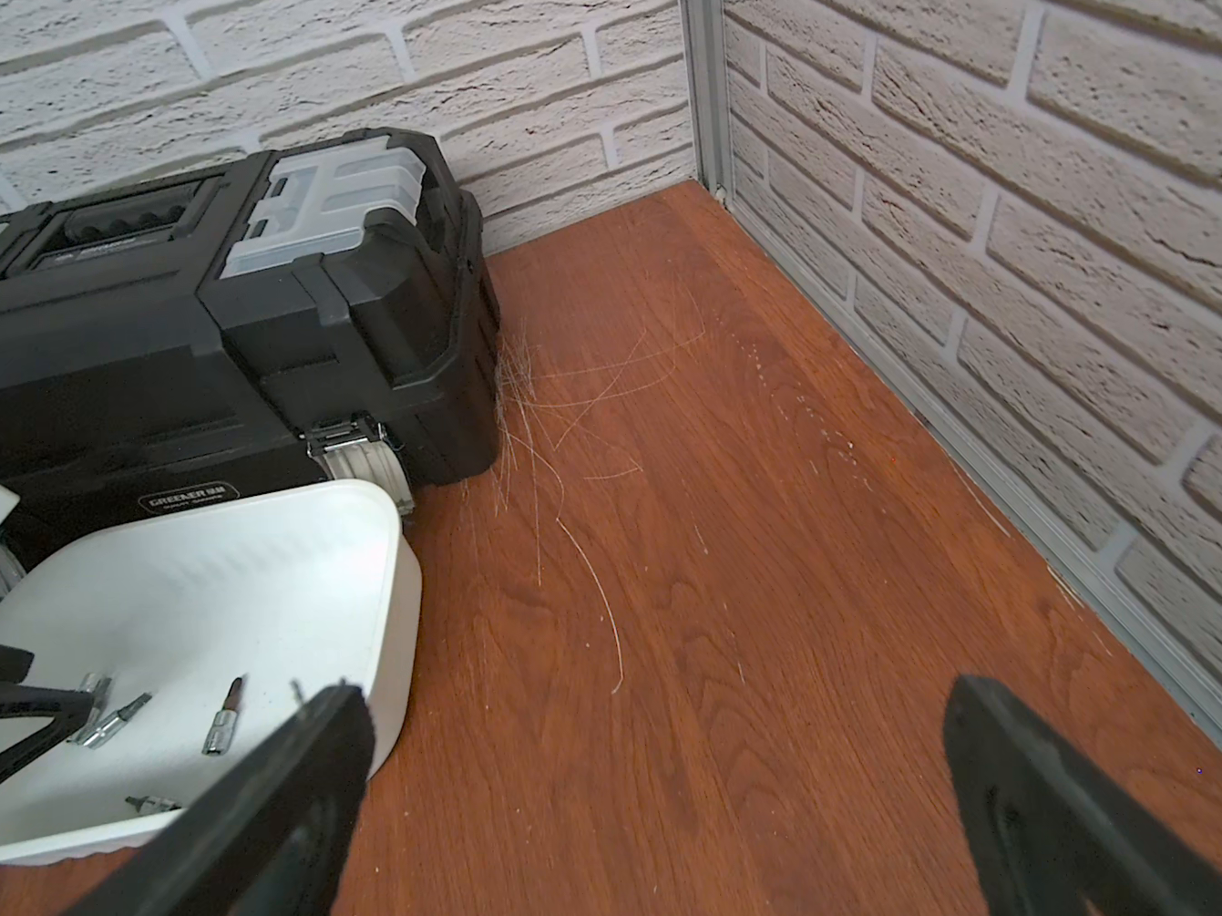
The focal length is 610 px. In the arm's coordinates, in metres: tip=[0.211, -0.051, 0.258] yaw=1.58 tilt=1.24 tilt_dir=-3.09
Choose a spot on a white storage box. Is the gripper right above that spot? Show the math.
White storage box: at (269, 587)
Spot straight below the gripper: (737, 914)
Gap right in the image: about -0.293 m
Gap up in the image: about 0.155 m
Image right, in the arm's axes = (cos(yaw), sin(yaw)) = (cos(1.58), sin(1.58)) = (-0.009, 1.000)
Image up, in the arm's axes = (-sin(yaw), cos(yaw)) = (-1.000, -0.009)
Move = gap right * image right + gap up * image up = -0.293 * (-0.009, 1.000) + 0.155 * (-1.000, -0.009) = (-0.152, -0.294) m
New position = tip + move = (0.211, -0.051) + (-0.152, -0.294) = (0.059, -0.345) m
Distance to move = sqrt((-0.152)^2 + (-0.294)^2) = 0.331 m
Lined up (within 0.02 m)? 0.331 >= 0.02, so no
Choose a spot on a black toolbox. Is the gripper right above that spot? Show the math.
Black toolbox: at (154, 344)
Spot straight below the gripper: (737, 914)
Gap right in the image: about -0.287 m
Gap up in the image: about 0.206 m
Image right, in the arm's axes = (cos(yaw), sin(yaw)) = (cos(1.58), sin(1.58)) = (-0.009, 1.000)
Image up, in the arm's axes = (-sin(yaw), cos(yaw)) = (-1.000, -0.009)
Move = gap right * image right + gap up * image up = -0.287 * (-0.009, 1.000) + 0.206 * (-1.000, -0.009) = (-0.203, -0.289) m
New position = tip + move = (0.211, -0.051) + (-0.203, -0.289) = (0.008, -0.340) m
Distance to move = sqrt((-0.203)^2 + (-0.289)^2) = 0.353 m
Lined up (within 0.02 m)? 0.353 >= 0.02, so no
